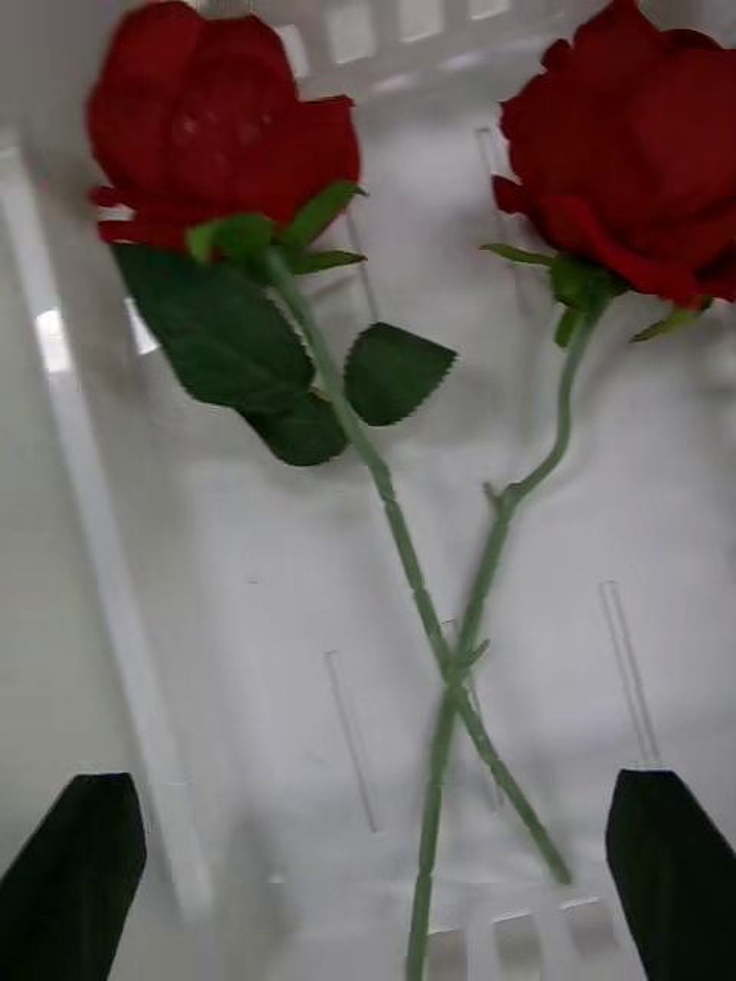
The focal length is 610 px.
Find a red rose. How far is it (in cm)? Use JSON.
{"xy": [177, 117], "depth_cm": 16.1}
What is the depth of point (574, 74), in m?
0.169
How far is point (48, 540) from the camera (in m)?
0.255
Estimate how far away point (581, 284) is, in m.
0.180
